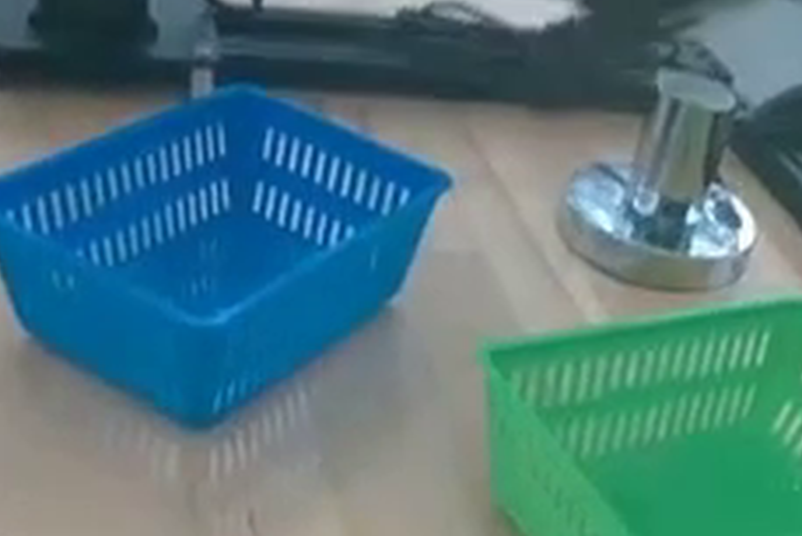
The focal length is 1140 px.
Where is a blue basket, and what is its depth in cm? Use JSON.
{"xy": [204, 239], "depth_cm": 49.2}
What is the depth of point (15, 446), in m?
0.377
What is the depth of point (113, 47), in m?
0.581
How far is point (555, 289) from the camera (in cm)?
52.2
